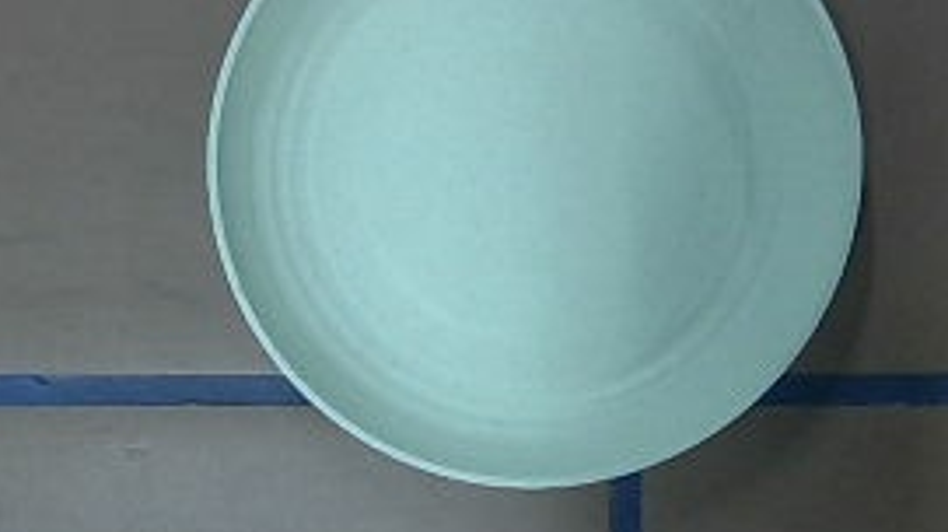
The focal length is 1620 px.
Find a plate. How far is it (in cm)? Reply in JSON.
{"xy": [540, 120], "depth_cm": 52.1}
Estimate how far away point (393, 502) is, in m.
0.527
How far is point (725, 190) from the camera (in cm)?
51.5
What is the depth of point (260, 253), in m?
0.515
